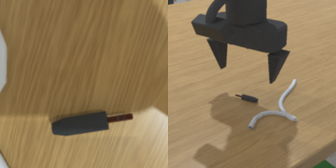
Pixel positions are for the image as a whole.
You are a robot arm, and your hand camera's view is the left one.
1. What distance separates the plug seen at (86, 123) from the camera (meters)?
0.148 meters
2. how far between the plug seen at (86, 123) and point (9, 160)
Give it in meters.
0.057 meters
3. Measure point (134, 47) to point (92, 47), straight line. Give it in meters.
0.022 meters
4. Looking at this photo, what's the depth of point (86, 116) (meters)?
0.149 meters
5. Find which of point (92, 47) and point (9, 160) lies farther from the camera.
point (9, 160)
6. At what distance from the camera does point (140, 46) appear (meters)?
0.143 meters
7. How far is point (134, 47) from where the picture was taken (meters)?
0.143 meters
